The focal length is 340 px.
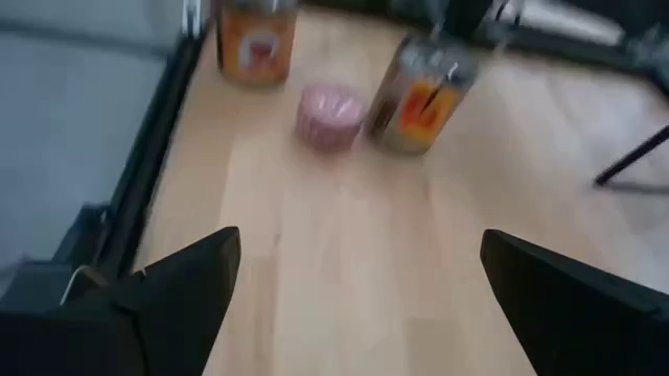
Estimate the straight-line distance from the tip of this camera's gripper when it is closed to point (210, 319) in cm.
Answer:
5.0

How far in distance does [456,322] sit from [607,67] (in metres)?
0.57

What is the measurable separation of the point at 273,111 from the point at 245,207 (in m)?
0.11

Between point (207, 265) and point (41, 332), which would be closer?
point (41, 332)

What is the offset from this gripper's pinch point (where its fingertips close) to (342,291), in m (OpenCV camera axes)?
(-0.003, 0.057, 0.140)

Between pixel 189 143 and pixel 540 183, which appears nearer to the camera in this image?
pixel 189 143

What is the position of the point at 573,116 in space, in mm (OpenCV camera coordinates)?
(332, -99, 464)

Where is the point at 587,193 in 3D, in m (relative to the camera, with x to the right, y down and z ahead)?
(0.289, 0.006, 0.381)

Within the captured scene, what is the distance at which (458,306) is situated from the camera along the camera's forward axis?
26.5cm

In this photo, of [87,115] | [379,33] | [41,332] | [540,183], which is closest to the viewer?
[41,332]

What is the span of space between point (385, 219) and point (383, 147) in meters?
0.08

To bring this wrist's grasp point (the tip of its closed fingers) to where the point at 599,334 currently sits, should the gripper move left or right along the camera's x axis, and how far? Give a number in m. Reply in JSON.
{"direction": "right", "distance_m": 0.041}

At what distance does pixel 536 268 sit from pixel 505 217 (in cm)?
27.5

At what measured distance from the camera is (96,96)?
0.30 meters

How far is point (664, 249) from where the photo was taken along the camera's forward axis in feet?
1.18

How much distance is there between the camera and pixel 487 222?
1.052ft

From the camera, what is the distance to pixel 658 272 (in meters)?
0.34

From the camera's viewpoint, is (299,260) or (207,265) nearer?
(207,265)

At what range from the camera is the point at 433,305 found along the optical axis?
0.26 metres

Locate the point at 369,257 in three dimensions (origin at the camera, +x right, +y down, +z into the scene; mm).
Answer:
(29, 55, 270)

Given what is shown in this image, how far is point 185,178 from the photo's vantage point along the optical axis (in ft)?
0.89

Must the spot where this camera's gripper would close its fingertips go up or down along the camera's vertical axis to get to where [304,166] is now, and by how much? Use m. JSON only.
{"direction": "up", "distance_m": 0.038}

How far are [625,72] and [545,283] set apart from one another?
70.3 cm

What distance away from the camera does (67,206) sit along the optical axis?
234 millimetres

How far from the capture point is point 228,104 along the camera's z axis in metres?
0.32

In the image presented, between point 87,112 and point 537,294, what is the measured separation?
1.133ft

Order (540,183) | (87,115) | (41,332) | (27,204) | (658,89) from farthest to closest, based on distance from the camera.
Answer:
(658,89) > (540,183) > (87,115) > (27,204) > (41,332)
